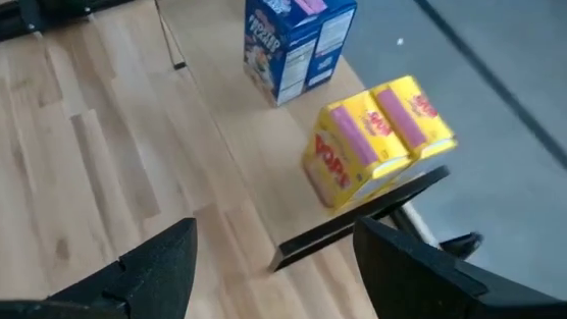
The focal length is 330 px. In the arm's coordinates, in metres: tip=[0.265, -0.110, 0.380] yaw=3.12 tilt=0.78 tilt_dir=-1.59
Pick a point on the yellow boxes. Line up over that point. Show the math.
Yellow boxes: pixel (375, 143)
Spot straight below the gripper: (256, 300)
Offset right in the image ≈ 0.089 m
Offset up in the image ≈ 0.100 m
Image right, in the arm's axes = (cos(yaw), sin(yaw)) = (cos(3.12), sin(3.12)) = (-1.000, 0.022)
Image up, in the arm's axes = (-sin(yaw), cos(yaw)) = (-0.022, -1.000)
Move = offset right × image right + offset up × image up = 0.089 × (-1.000, 0.022) + 0.100 × (-0.022, -1.000) = (-0.091, -0.098) m
Goal = tip + move = (0.265, -0.110) + (-0.091, -0.098) = (0.174, -0.208) m
Length of the move = √((-0.091)² + (-0.098)²) = 0.134 m
Already lined up (within 0.02 m)? 0.134 ≥ 0.02, so no
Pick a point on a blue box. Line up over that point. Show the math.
Blue box: pixel (298, 36)
Spot straight below the gripper: (256, 300)
Offset right in the image ≈ 0.035 m
Offset up in the image ≈ 0.220 m
Image right, in the arm's axes = (cos(yaw), sin(yaw)) = (cos(3.12), sin(3.12)) = (-1.000, 0.022)
Image up, in the arm's axes = (-sin(yaw), cos(yaw)) = (-0.022, -1.000)
Move = offset right × image right + offset up × image up = 0.035 × (-1.000, 0.022) + 0.220 × (-0.022, -1.000) = (-0.040, -0.219) m
Goal = tip + move = (0.265, -0.110) + (-0.040, -0.219) = (0.225, -0.329) m
Length of the move = √((-0.040)² + (-0.219)²) = 0.223 m
Already lined up (within 0.02 m)? 0.223 ≥ 0.02, so no
